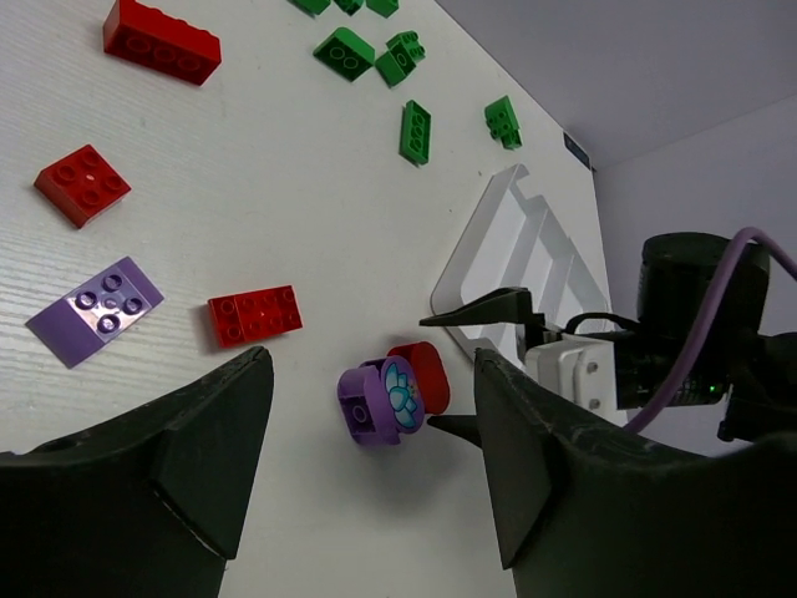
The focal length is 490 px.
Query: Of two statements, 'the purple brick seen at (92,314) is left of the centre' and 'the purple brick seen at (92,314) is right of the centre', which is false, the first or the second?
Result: the second
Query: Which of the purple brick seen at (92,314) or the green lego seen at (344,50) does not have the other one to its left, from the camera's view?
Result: the purple brick
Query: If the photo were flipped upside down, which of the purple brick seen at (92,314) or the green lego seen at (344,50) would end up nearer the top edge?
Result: the purple brick
